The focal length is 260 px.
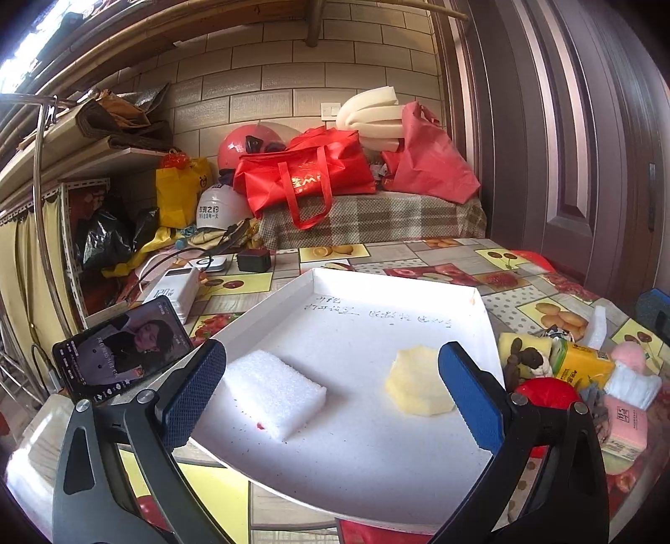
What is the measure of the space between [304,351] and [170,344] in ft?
0.488

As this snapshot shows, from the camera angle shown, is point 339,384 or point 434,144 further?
point 434,144

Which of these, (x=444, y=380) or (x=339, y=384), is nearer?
(x=444, y=380)

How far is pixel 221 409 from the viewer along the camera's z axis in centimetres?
18.5

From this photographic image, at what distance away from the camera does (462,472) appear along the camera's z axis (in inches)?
4.78

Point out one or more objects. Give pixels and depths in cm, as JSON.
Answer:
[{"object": "white foam block", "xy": [274, 391], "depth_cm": 18.6}, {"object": "shallow white cardboard tray", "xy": [377, 473], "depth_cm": 13.4}, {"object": "pale yellow scalloped sponge", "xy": [416, 386], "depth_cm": 18.2}]

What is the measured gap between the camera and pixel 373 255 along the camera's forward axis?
1.888 feet

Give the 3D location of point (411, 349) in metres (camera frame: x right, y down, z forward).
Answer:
(0.071, 0.068, 0.217)

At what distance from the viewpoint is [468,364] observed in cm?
8.5

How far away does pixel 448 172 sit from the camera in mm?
687

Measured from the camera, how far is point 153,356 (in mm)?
211

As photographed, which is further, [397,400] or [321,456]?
[397,400]

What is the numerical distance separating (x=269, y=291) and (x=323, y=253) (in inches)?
7.97

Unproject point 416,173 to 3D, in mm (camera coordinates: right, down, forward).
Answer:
(259, -307, 713)

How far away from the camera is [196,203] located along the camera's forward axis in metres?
0.800

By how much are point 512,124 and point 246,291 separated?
1.012 metres

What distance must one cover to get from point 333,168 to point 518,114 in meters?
0.758

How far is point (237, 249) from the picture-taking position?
2.590 feet
